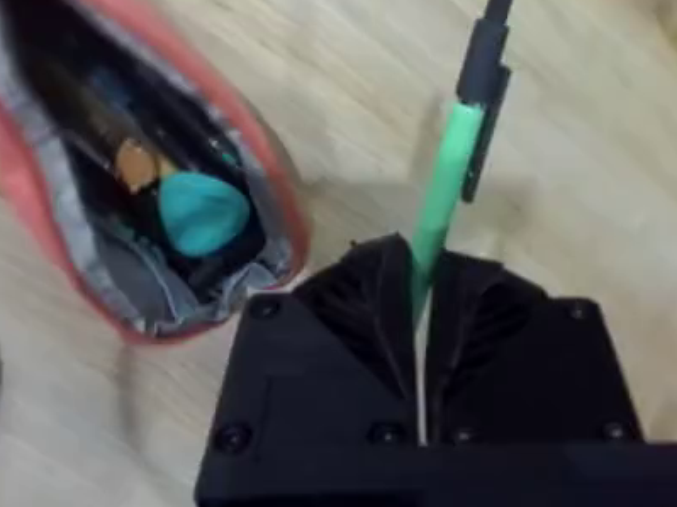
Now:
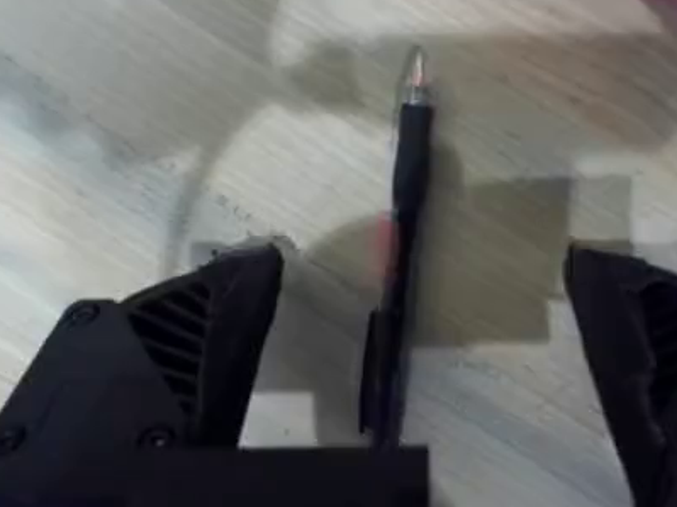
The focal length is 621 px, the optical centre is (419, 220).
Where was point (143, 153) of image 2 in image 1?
out of view
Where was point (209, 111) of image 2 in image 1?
out of view
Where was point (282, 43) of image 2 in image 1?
out of view
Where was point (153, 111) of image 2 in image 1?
out of view
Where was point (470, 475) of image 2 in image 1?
out of view
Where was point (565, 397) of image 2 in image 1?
out of view
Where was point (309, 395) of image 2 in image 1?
out of view
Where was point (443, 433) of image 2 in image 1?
out of view
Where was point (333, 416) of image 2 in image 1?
out of view
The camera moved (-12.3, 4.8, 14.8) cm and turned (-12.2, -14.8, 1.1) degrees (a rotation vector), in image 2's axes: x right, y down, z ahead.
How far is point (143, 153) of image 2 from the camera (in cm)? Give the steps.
Same point in image 1: out of view, so can't triangulate
Depth ≈ 21.5 cm
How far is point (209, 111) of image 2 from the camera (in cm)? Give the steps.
Same point in image 1: out of view, so can't triangulate
Depth ≈ 21.1 cm
